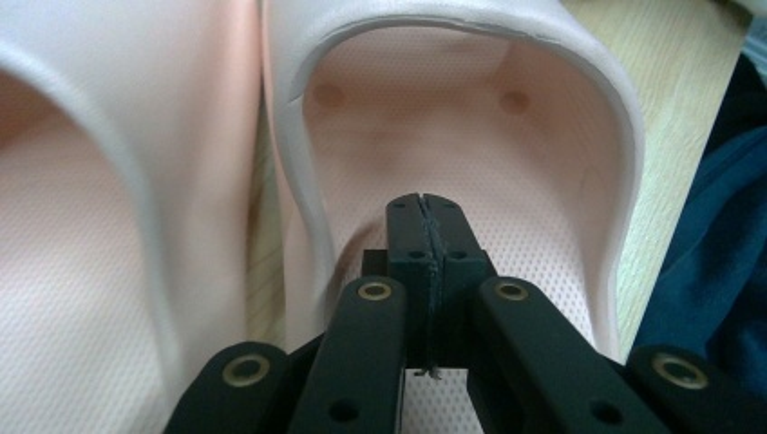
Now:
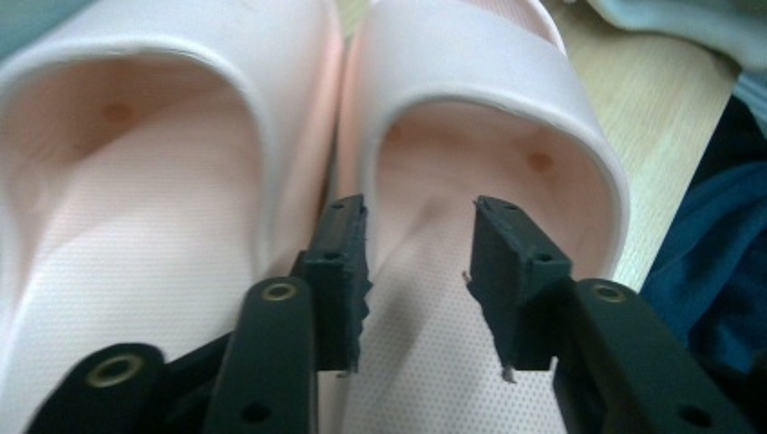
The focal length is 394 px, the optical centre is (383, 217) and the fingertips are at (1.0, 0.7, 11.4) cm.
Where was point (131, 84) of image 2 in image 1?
out of view
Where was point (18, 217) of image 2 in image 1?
out of view
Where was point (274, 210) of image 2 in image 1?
[166, 250]
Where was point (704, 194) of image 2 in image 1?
[714, 168]
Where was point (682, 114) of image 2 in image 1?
[685, 79]
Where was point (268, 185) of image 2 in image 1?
[143, 220]
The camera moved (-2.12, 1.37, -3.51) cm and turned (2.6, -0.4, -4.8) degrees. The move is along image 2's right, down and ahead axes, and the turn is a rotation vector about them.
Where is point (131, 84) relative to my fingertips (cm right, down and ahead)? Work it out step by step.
Same point in image 1: out of view, so can't triangulate
Depth ≈ 15.1 cm
Right of the camera ≈ -9.8 cm
Down from the camera ≈ -5.2 cm
Offset = (right, down, depth) − fingertips = (-9.8, -5.2, 15.1) − (1.0, 0.7, 11.4) = (-10.8, -5.9, 3.7) cm
Between the fingers? no
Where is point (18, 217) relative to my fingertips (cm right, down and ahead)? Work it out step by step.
Same point in image 1: out of view, so can't triangulate
Depth ≈ 12.1 cm
Right of the camera = (x − centre x) × depth ÷ focal length = (18 − 383) × 12.1 ÷ 394 = -11.2 cm
Down from the camera = (y − centre y) × depth ÷ focal length = (217 − 217) × 12.1 ÷ 394 = 0.0 cm
Offset = (right, down, depth) − fingertips = (-11.2, 0.0, 12.1) − (1.0, 0.7, 11.4) = (-12.2, -0.7, 0.7) cm
Between the fingers? no
